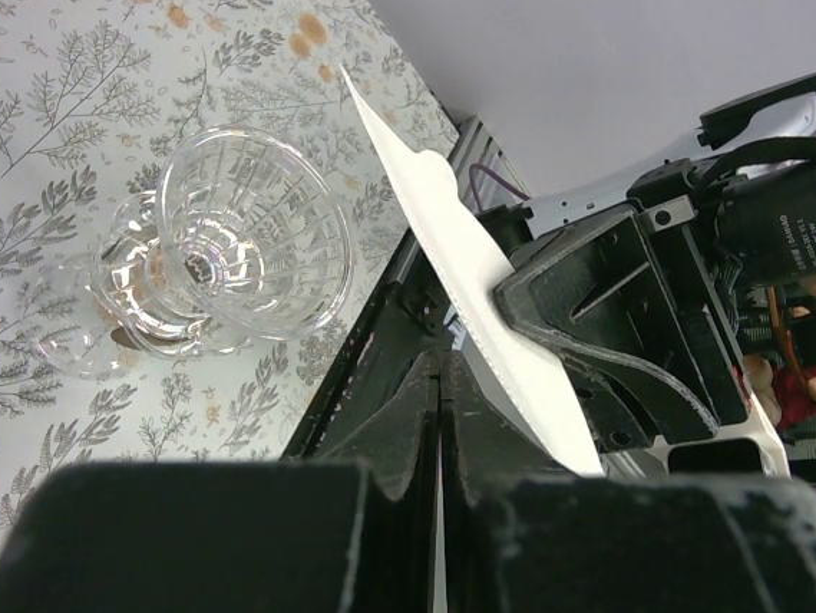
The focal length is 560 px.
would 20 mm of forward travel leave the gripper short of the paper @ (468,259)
Yes
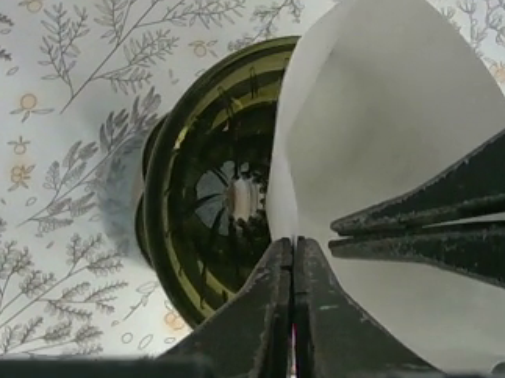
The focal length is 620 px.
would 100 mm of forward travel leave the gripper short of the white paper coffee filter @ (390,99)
No
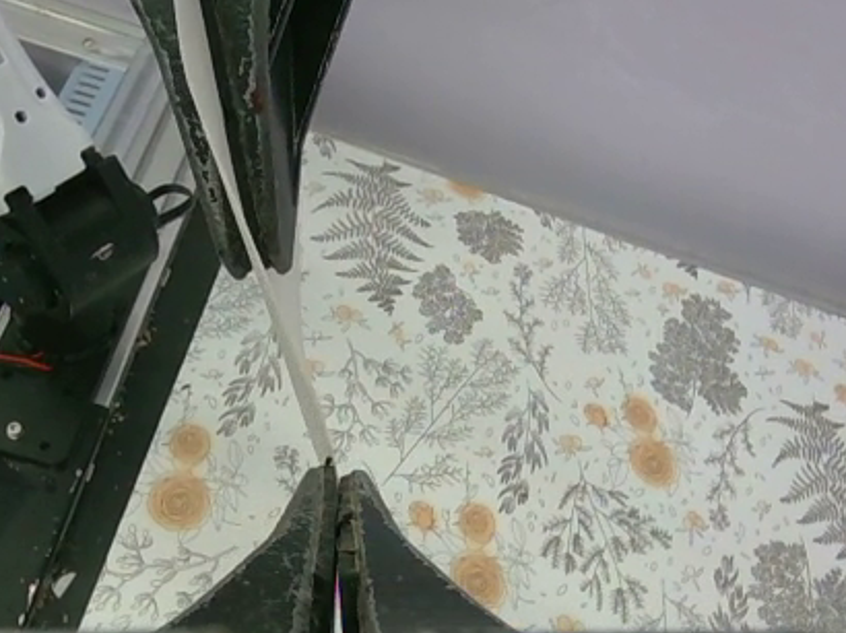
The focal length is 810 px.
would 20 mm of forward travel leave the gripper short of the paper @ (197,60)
Yes
